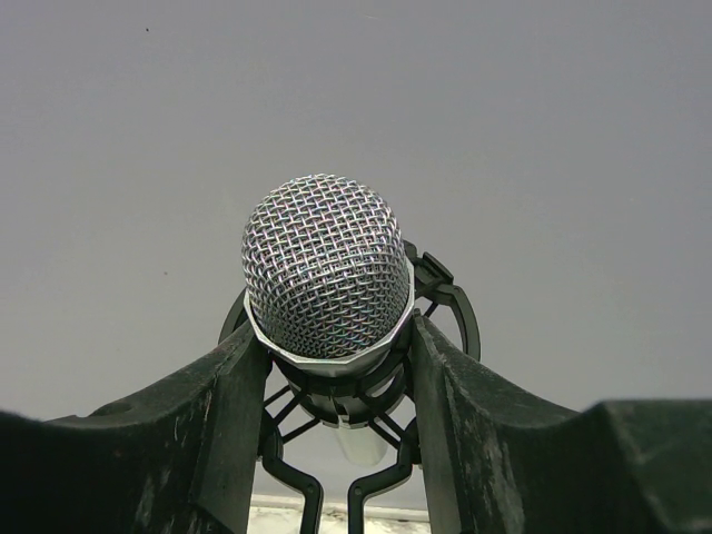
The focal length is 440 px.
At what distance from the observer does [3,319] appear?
0.966 feet

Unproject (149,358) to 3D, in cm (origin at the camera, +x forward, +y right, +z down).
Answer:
(31.1, -15.0, 6.4)

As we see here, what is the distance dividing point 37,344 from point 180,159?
200 mm

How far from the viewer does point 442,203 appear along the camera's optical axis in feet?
0.727

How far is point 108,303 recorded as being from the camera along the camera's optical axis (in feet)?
0.918

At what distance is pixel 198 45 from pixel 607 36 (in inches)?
6.58

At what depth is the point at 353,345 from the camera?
0.379 feet

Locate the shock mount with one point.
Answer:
[451,306]

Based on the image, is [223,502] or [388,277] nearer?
[223,502]

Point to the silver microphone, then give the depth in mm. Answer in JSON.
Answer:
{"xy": [325, 261], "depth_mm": 104}

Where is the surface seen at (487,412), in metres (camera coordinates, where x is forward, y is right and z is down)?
(0.069, 0.021, 0.023)

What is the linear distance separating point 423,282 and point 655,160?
129mm

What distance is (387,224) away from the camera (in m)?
0.111

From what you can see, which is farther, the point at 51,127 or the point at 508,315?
the point at 508,315

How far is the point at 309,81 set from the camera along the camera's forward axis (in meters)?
0.190

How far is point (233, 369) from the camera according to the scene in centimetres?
9.7

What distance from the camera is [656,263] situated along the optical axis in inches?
9.27

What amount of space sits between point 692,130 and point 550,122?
63mm

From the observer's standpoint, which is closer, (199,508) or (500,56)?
(199,508)
